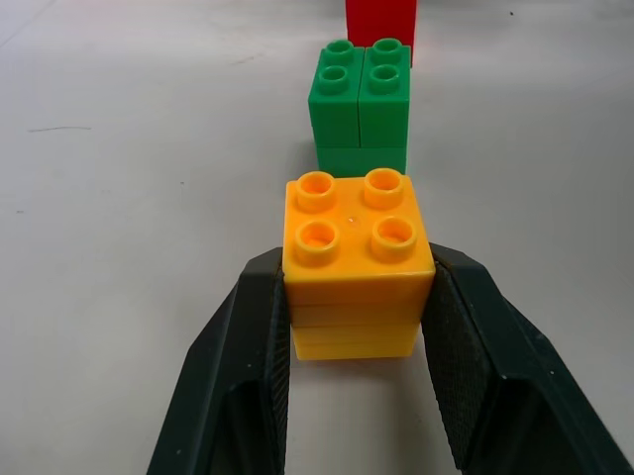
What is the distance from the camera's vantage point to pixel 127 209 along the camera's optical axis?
160 millimetres

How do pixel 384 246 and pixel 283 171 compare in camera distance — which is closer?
pixel 384 246

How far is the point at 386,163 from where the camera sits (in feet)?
0.459

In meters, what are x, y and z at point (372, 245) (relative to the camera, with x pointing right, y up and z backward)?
(0.011, -0.001, -0.080)

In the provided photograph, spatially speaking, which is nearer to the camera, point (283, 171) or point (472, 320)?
point (472, 320)

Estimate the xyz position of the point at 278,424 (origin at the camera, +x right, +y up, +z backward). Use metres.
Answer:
(-0.007, -0.032, -0.067)

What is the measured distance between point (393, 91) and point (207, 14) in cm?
21.5

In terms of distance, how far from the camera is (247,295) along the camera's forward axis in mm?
71

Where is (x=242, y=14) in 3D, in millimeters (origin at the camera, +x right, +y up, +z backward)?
(-52, 154, -265)

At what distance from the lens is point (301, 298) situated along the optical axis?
83 mm

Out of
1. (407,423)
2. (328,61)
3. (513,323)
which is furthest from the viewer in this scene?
(328,61)

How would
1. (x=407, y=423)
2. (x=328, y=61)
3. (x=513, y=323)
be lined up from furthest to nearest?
1. (x=328, y=61)
2. (x=407, y=423)
3. (x=513, y=323)

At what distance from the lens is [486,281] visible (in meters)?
0.071

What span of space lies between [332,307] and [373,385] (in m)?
0.028

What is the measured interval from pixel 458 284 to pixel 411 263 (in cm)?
1.1

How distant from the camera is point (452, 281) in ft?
0.238

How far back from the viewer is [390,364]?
0.101 meters

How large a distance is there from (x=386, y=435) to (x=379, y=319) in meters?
0.029

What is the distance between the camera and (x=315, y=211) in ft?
0.301

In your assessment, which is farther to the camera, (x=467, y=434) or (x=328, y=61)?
(x=328, y=61)

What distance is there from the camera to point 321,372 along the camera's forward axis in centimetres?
10.2

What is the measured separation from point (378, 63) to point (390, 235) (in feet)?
0.251
